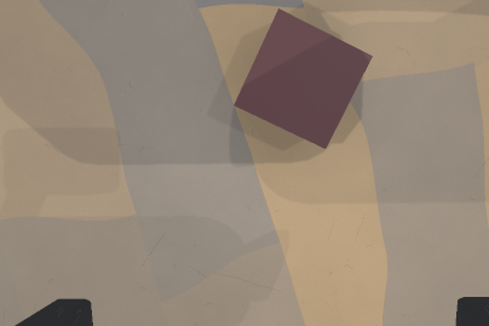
Query: To get my fingers lined up with the block, which way and how far do I move sideways? Report lengths in metres. No need to be exact. Count right as positive.
Result: 0.01
Query: Give me the fingertip distance to point x=310, y=66. Report lengths in metres. No need to be exact.
Result: 0.09
Query: Hey, is point x=12, y=83 within 0.07 m of your fingertips right now? Write 1 for yes and 0 for no.
Result: 0
Query: how much to nudge the hand left or right for point x=217, y=136
Report lengths in metres. No need to be exact. Count right as positive.
Result: -0.03
Query: if the hand moves 0.03 m straight ahead, does it still fall short of the block
Write 1 for yes and 0 for no.
Result: 1
Query: What's the image-vertical offset of the block from the gripper's line in the wrist camera? Report lengths in metres. No need to be exact. Positive means down.
Result: -0.05
